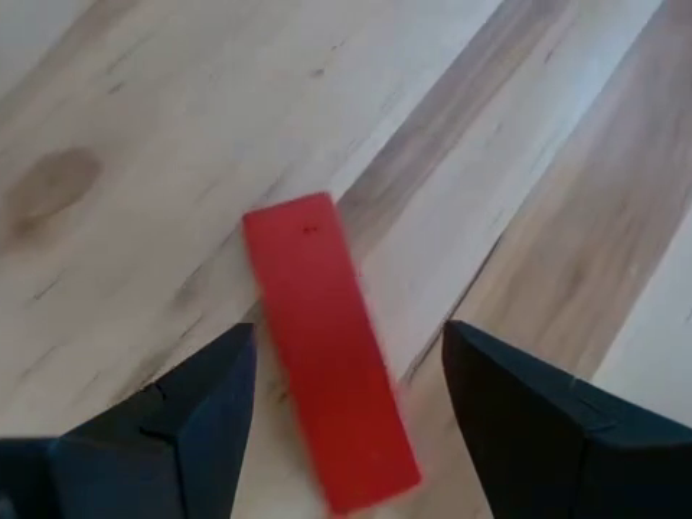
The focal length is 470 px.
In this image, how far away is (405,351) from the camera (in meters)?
0.130

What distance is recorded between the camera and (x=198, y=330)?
121mm

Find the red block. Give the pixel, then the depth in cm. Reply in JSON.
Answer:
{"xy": [323, 351], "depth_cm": 11.6}

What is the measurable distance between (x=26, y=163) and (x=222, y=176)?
0.179 feet

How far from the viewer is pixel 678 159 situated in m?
0.160

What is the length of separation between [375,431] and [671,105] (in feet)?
0.484

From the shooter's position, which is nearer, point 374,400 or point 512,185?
point 374,400

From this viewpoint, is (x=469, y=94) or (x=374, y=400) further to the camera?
(x=469, y=94)

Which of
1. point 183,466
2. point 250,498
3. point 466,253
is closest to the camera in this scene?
point 183,466

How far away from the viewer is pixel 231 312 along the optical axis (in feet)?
0.405

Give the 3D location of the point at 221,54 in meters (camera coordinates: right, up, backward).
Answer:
(-0.039, 0.063, -0.141)

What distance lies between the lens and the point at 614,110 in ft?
0.527

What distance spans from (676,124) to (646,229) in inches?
1.62

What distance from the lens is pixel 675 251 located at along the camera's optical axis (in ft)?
0.498

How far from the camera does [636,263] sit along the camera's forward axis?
0.487 feet

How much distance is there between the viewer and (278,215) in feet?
0.393

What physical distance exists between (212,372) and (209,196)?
66 millimetres

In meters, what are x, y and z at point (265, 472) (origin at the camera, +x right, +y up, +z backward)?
(-0.020, -0.054, -0.116)
